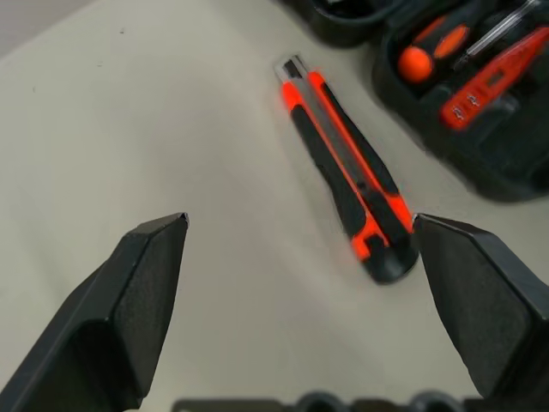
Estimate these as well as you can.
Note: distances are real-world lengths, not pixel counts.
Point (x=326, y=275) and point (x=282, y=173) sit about 0.068 meters from each other.
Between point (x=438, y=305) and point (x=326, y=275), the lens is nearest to point (x=438, y=305).
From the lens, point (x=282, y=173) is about 0.213 meters away.
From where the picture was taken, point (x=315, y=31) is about 0.226 meters away.
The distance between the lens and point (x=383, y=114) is 0.225 meters.
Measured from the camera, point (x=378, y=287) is 0.197 meters away.
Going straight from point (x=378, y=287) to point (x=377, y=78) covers 0.129 meters.
